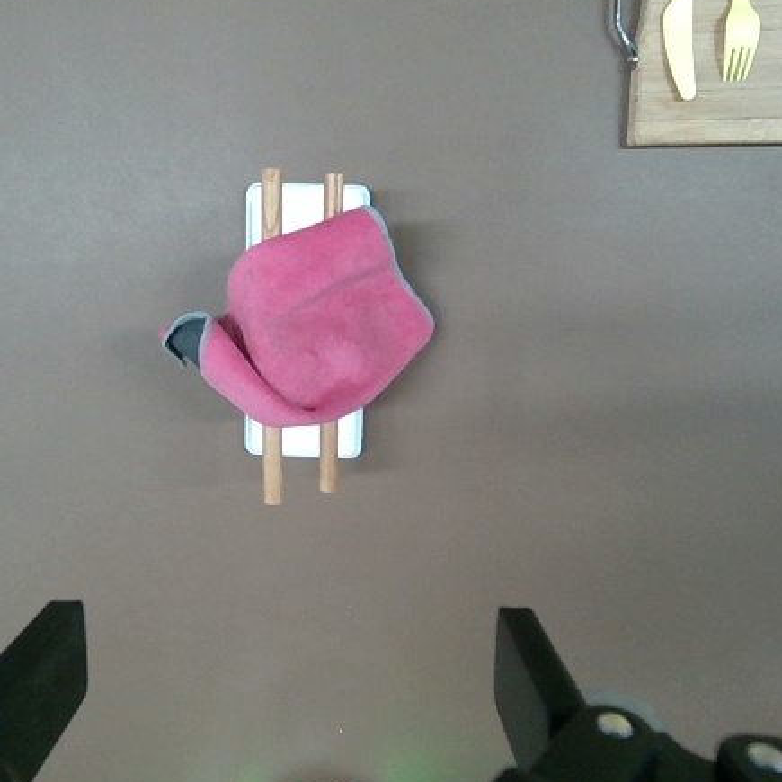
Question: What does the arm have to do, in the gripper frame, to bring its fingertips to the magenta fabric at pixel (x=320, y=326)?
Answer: 2 millimeters left, then 73 millimeters up, then 354 millimeters forward

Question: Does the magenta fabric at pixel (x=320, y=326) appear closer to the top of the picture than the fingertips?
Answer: yes

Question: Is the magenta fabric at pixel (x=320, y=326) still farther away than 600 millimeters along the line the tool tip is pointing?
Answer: no

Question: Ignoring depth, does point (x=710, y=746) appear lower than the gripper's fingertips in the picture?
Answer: yes

